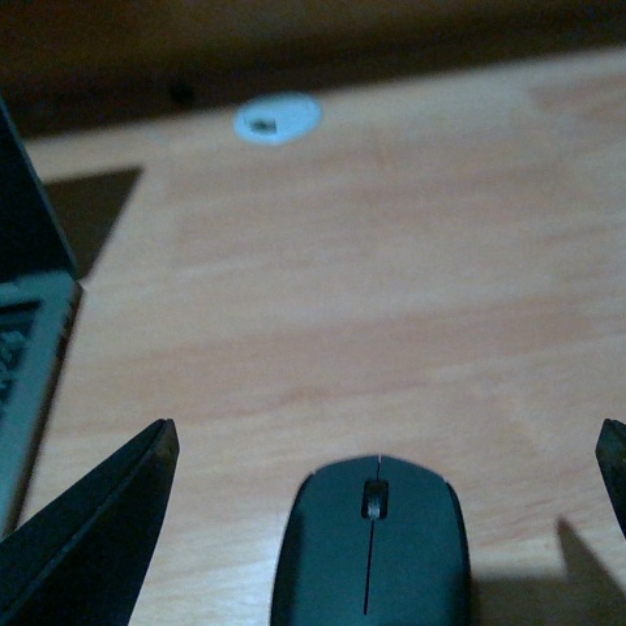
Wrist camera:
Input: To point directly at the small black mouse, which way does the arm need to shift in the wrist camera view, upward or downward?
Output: Down.
